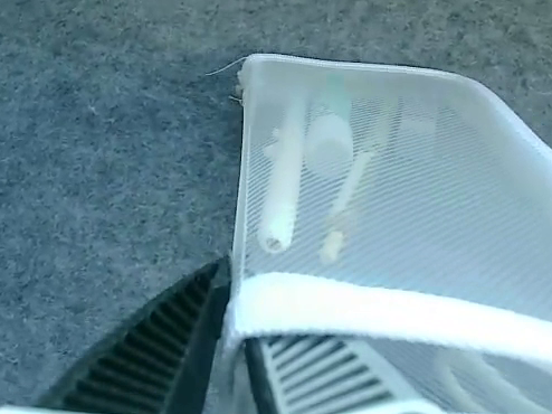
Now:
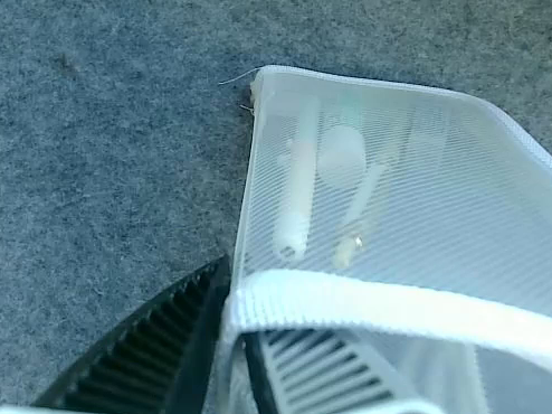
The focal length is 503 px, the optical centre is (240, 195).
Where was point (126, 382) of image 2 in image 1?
on the gripper
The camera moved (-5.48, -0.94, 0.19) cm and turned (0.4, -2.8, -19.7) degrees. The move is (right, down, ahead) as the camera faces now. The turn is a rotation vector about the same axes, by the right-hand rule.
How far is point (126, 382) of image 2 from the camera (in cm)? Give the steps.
In image 1: it moves with the camera, so can't triangulate
Estimated depth ~ 8.8 cm
